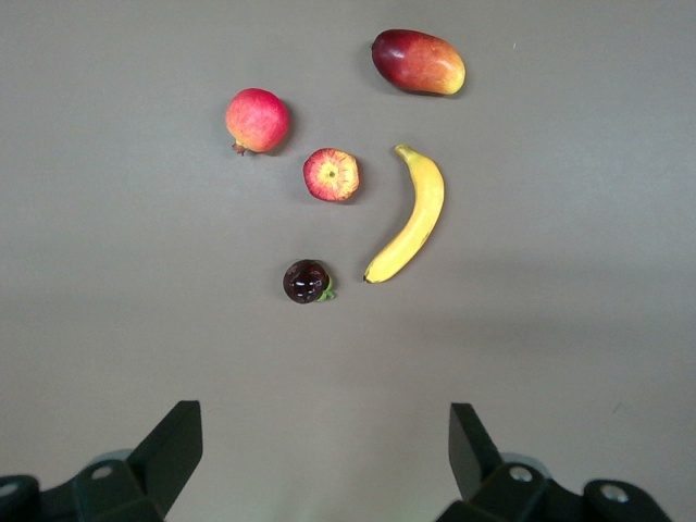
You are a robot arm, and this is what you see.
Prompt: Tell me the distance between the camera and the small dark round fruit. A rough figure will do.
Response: 562 mm

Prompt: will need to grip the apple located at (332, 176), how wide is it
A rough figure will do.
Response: 68 mm

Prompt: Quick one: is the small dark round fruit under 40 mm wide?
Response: no

